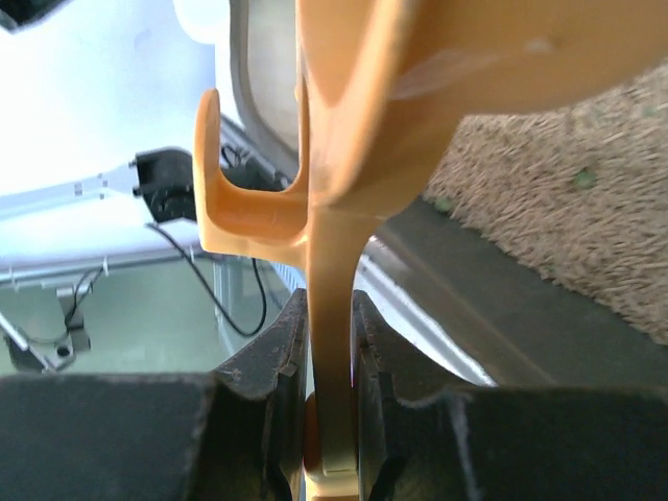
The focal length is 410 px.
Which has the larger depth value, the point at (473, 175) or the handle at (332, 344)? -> the point at (473, 175)
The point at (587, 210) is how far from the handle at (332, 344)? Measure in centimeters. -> 11.9 centimeters
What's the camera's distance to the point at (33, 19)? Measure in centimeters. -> 26.9 centimeters
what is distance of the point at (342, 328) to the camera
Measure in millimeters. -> 98 millimeters
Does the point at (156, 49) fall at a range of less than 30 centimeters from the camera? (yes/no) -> no
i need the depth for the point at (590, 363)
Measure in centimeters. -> 13.2 centimeters
